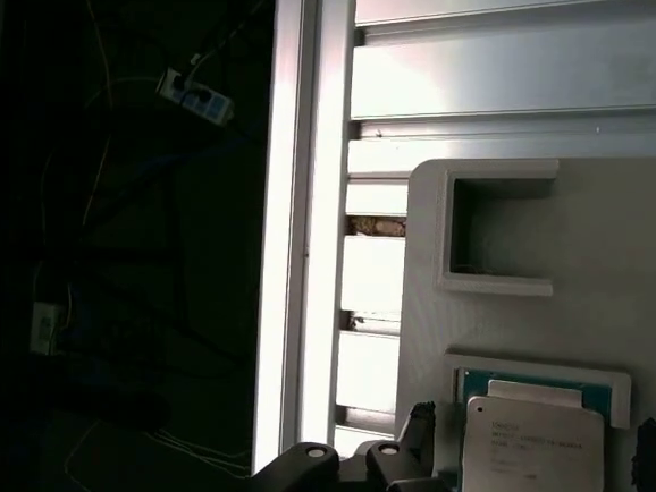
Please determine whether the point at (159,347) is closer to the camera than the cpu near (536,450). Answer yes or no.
No.
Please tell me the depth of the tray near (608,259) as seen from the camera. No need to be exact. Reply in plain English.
Looking through the camera, the tray near (608,259) is about 0.14 m away.
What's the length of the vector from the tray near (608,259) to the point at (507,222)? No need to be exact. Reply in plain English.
The real-world distance between the tray near (608,259) and the point at (507,222) is approximately 0.03 m.
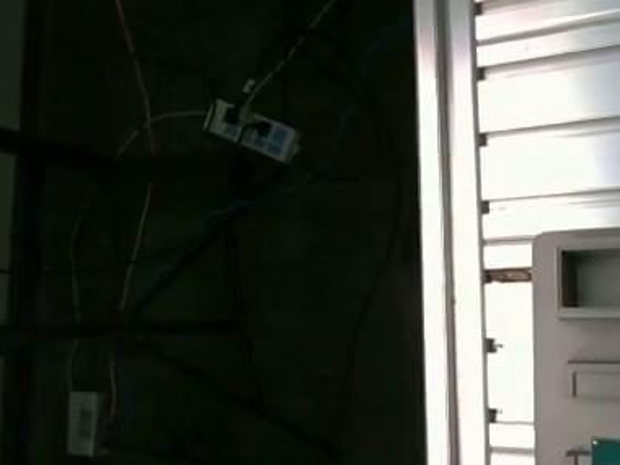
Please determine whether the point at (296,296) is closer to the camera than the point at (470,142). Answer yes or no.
No.
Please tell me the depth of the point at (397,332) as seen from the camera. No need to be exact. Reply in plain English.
Looking through the camera, the point at (397,332) is about 1.19 m away.
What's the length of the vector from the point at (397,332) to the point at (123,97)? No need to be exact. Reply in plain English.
The real-world distance between the point at (397,332) and the point at (123,97) is approximately 0.84 m.
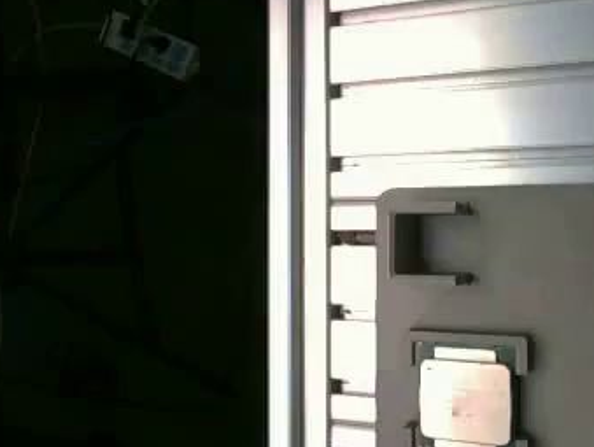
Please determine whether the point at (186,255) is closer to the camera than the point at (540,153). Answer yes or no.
No.
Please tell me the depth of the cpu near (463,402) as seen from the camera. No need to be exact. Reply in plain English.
Looking through the camera, the cpu near (463,402) is about 0.29 m away.
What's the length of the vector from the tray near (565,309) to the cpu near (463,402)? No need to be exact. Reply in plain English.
The real-world distance between the tray near (565,309) and the cpu near (463,402) is approximately 0.06 m.
